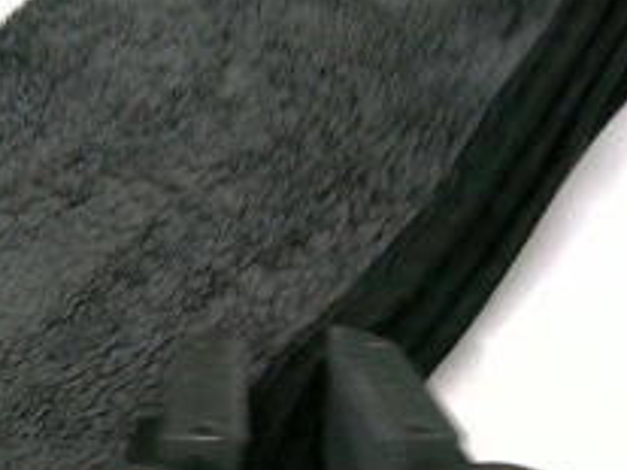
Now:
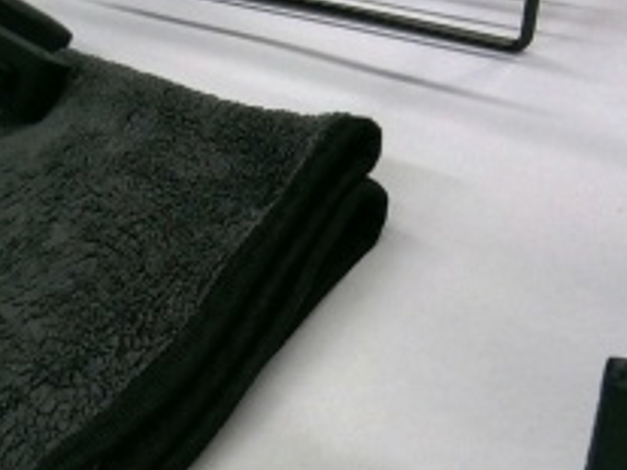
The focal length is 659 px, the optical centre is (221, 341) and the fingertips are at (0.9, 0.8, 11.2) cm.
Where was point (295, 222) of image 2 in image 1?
[578, 52]
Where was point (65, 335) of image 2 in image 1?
[271, 203]
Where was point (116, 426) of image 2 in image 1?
[364, 312]
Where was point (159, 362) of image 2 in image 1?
[407, 234]
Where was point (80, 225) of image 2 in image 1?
[263, 70]
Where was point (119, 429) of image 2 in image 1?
[369, 315]
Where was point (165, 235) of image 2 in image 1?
[381, 77]
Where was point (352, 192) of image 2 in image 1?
out of view
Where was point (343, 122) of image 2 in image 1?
out of view
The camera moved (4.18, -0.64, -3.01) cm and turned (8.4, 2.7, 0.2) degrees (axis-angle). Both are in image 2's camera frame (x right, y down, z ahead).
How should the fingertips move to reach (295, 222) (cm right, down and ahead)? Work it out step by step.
In image 1: (578, 52)
Lens distortion: small
Without the rotation = (578, 52) rotated by (-8.4, -2.7, -0.2) degrees = (521, 165)
Parallax in x = 521 - 295 = 226 px
Pixels from centre = 521 - 221 = 300 px
Depth = (focal length · move right - pixels from centre · move ahead) / parallax = (659 · 4.18 - 300 · (-3.01)) / 226 = (2754.62 - (-903)) / 226 = 3657.62 / 226 = 16.2 cm
Right of the camera = (x - centre x) · depth / focal length = (295 - 221) · 16.2 / 659 = 1.8 cm
Down from the camera = (y - centre y) · depth / focal length = (222 - 341) · 16.2 / 659 = -2.9 cm
From the fingertips = (right, down, depth) - fingertips = (1.8, -2.9, 16.2) - (0.9, 0.8, 11.2) = (0.9, -3.7, 5.0) cm
Between the fingers? no
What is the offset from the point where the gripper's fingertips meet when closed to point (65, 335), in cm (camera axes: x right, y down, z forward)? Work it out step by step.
In image 1: (271, 203)
Lens distortion: small
Without the rotation = (271, 203) rotated by (-8.4, -2.7, -0.2) degrees = (239, 302)
Parallax in x = 239 - 65 = 174 px
Pixels from centre = 239 - 221 = 18 px
Depth = (focal length · move right - pixels from centre · move ahead) / parallax = (659 · 4.18 - 18 · (-3.01)) / 174 = (2754.62 - (-54.18)) / 174 = 2808.8 / 174 = 16.1 cm
Right of the camera = (x - centre x) · depth / focal length = (65 - 221) · 16.1 / 659 = -3.8 cm
Down from the camera = (y - centre y) · depth / focal length = (335 - 341) · 16.1 / 659 = -0.1 cm
From the fingertips = (right, down, depth) - fingertips = (-3.8, -0.1, 16.1) - (0.9, 0.8, 11.2) = (-4.7, -0.9, 4.9) cm
Between the fingers? no
